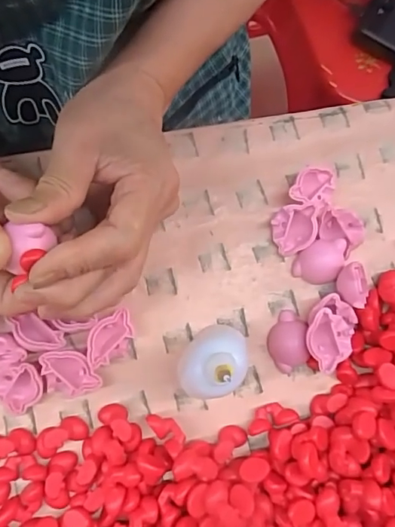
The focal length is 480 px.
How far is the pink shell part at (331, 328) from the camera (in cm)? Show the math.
Edge pixels: (337, 293), (322, 372)
Actual span: about 4.9 cm
Apparent span = sqrt((337 - 322)^2 + (372 - 293)^2) = 80 px
Depth = focal length * actual span / apparent span = 480 * 4.9 / 80 = 29.4 cm
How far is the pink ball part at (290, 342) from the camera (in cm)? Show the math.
Edge pixels: (285, 309), (289, 374)
Actual span: about 4.1 cm
Apparent span = sqrt((289 - 285)^2 + (374 - 309)^2) = 65 px
Depth = focal length * actual span / apparent span = 480 * 4.1 / 65 = 30.3 cm
